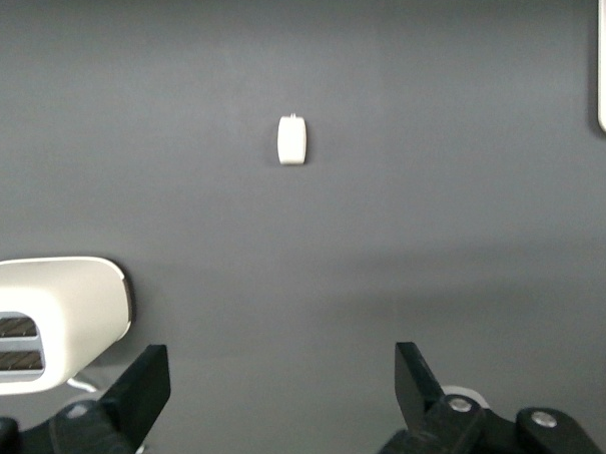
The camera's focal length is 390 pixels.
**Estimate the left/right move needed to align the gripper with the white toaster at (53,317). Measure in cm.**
28 cm left

